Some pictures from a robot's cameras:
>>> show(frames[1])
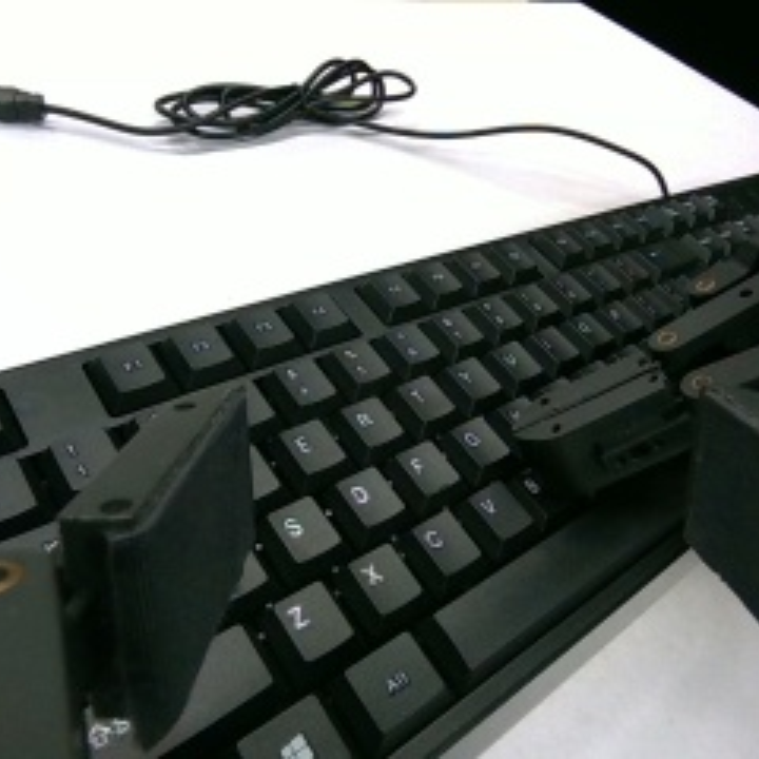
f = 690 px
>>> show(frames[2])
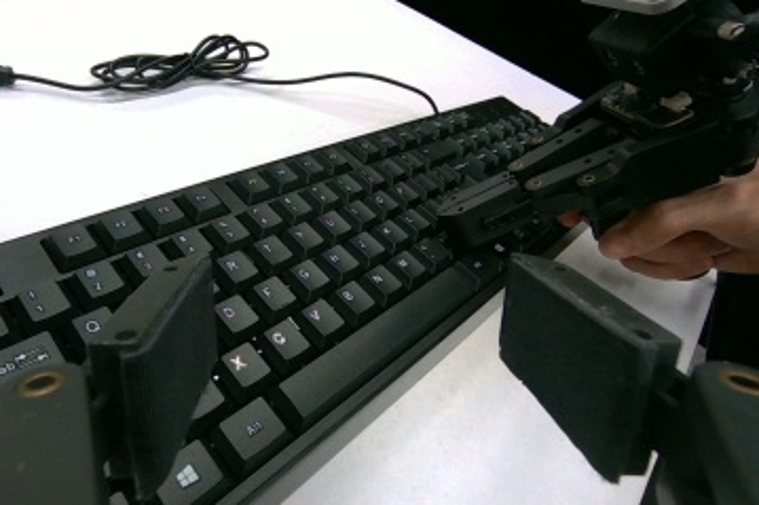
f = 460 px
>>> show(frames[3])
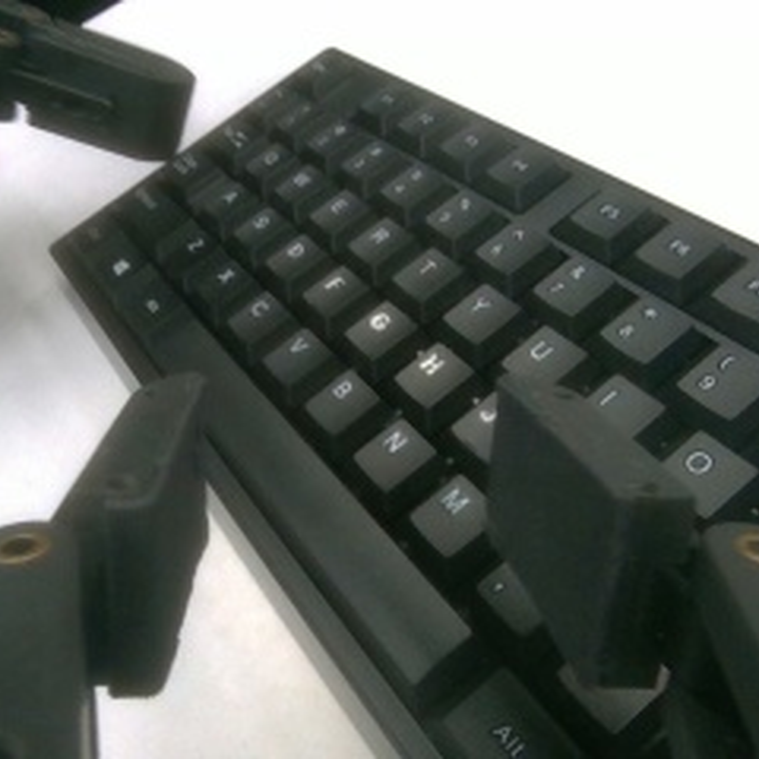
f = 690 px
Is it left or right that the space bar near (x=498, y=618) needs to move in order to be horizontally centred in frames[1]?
left

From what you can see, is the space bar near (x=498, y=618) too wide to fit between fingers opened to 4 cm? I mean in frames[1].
no

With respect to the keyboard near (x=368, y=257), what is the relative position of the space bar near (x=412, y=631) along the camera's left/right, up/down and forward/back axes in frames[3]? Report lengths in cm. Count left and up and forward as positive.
-0.2, -7.8, -5.6

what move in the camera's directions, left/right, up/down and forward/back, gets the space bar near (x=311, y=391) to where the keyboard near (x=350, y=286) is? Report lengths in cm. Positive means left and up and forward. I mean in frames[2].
-1.5, 3.4, 3.7

